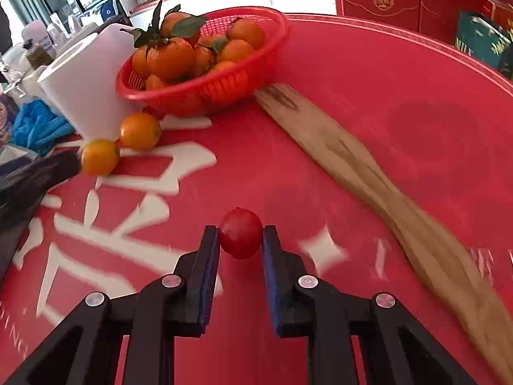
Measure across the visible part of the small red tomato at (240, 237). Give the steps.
Actual size ~ 2.4 cm
Endpoints: (240, 208), (240, 259)
Apparent size = 259 - 208 = 51 px
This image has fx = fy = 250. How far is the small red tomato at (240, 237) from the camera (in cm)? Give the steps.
Distance = focal length * actual size / apparent size = 250 * 2.4 / 51 = 11.8 cm
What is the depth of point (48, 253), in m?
0.17
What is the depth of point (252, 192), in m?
0.16
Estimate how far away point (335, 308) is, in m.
0.06
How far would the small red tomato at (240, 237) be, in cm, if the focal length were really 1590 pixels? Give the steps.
Distance = focal length * actual size / apparent size = 1590 * 2.4 / 51 = 74.8 cm
